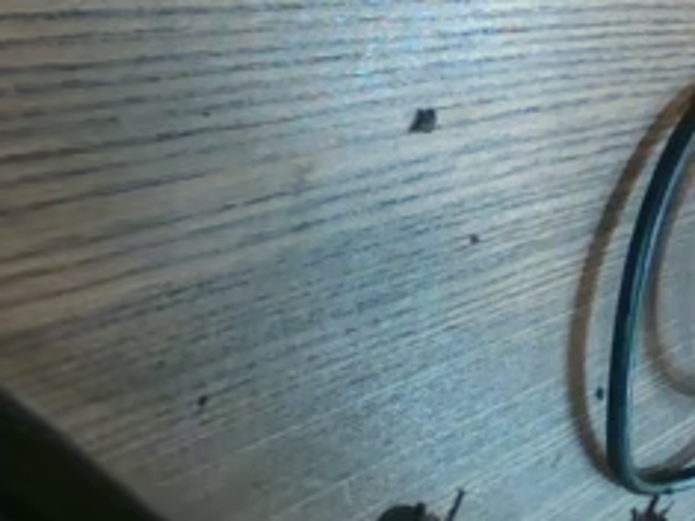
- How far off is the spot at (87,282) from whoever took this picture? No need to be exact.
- 0.13 metres
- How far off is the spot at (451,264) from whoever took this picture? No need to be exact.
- 0.18 metres
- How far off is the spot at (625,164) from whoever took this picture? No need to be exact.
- 0.21 metres
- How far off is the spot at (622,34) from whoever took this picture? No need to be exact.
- 0.19 metres
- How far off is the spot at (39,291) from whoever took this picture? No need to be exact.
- 0.13 metres
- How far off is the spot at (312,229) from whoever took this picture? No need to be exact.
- 0.16 metres
